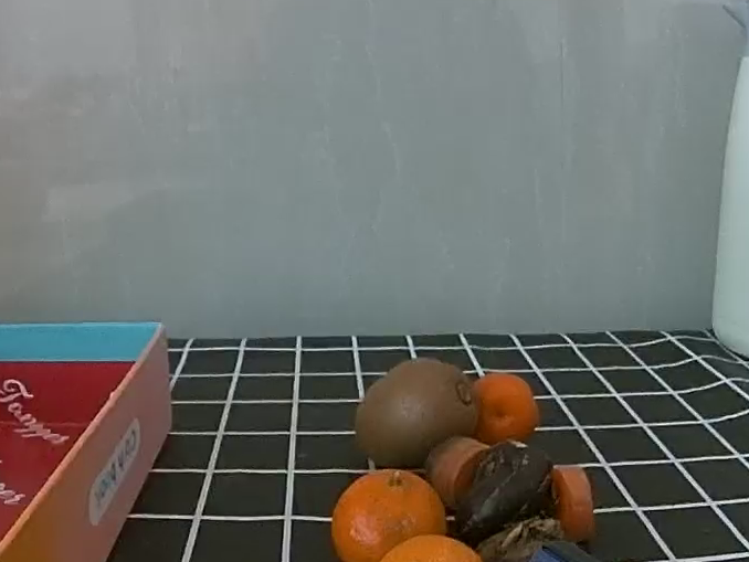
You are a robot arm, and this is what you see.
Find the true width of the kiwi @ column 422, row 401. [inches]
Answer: My estimate is 1.6in.
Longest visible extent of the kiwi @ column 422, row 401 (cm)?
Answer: About 5.8cm.
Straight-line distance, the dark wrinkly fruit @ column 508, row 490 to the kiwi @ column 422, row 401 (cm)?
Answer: 7.7cm or so.
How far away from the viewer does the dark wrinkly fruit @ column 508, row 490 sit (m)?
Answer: It's 0.295m away.
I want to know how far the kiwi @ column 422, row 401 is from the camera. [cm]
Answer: Close to 36.4cm.
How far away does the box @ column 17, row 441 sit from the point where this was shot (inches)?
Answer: It's about 16.9in away.
